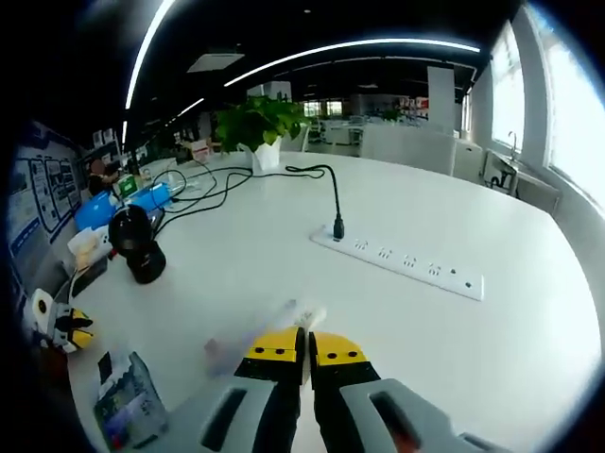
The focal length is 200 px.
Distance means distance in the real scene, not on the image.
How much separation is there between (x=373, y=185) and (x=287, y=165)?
1.284 ft

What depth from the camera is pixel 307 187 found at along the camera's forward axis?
0.551m

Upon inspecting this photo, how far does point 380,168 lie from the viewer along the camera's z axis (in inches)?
27.06

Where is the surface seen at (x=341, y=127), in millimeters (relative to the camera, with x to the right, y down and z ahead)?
(575, -2200, 3747)

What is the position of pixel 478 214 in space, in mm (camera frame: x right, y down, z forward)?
(417, -47, 380)

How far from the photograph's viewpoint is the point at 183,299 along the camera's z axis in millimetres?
238

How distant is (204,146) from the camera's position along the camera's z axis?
106.1 centimetres

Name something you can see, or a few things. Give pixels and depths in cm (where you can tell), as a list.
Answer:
- black cable (336, 193)
- white power strip (402, 260): 28.3 cm
- potted plant (260, 127): 60.1 cm

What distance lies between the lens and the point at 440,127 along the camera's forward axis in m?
3.487

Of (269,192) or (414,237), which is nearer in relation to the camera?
(414,237)

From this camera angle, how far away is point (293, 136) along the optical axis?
699 mm

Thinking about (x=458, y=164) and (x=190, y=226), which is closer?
(x=190, y=226)

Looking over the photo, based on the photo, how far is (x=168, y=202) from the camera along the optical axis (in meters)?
0.571

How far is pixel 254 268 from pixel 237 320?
0.309ft

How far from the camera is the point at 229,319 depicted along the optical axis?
0.704 feet

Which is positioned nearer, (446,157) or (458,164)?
(446,157)

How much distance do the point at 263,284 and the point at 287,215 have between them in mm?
192

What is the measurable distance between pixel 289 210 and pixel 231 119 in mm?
444
